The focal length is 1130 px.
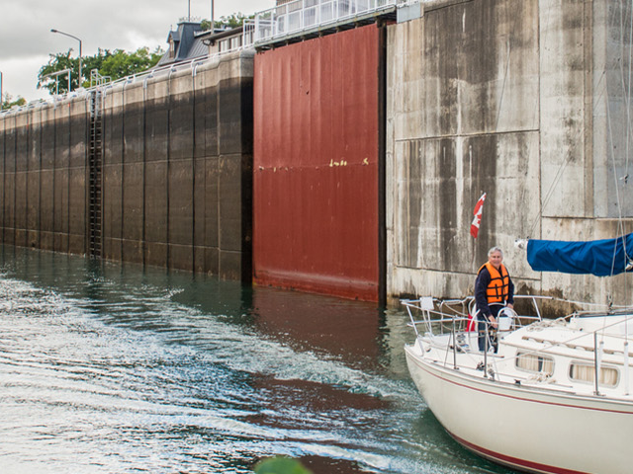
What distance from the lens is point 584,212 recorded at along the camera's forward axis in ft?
64.4

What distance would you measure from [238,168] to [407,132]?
25.0 ft

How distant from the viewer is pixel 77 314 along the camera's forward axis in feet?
76.0

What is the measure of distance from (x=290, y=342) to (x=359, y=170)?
23.7 ft

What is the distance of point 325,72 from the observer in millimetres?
26357

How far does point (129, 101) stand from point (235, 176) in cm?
865

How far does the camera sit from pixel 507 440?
34.1 ft

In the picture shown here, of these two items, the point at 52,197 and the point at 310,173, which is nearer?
the point at 310,173

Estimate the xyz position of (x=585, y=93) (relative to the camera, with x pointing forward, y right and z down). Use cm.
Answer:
(1963, 470, -252)

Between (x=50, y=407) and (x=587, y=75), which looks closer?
(x=50, y=407)

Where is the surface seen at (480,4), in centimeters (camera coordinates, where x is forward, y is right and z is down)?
(2181, 317, -451)

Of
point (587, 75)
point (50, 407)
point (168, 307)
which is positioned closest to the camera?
point (50, 407)

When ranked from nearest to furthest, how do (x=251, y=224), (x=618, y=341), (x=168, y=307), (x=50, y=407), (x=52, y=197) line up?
1. (x=618, y=341)
2. (x=50, y=407)
3. (x=168, y=307)
4. (x=251, y=224)
5. (x=52, y=197)

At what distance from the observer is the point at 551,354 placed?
408 inches

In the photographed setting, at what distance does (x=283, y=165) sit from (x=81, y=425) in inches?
633

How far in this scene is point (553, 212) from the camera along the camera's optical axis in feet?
65.8

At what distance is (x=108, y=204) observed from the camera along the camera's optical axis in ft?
129

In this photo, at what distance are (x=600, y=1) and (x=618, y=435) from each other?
473 inches

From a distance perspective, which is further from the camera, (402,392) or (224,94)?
(224,94)

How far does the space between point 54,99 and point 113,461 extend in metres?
36.2

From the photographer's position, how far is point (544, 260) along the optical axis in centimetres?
1271

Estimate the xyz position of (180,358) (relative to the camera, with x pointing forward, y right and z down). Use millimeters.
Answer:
(17256, -2049, 1849)

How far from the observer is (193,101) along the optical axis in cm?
3280
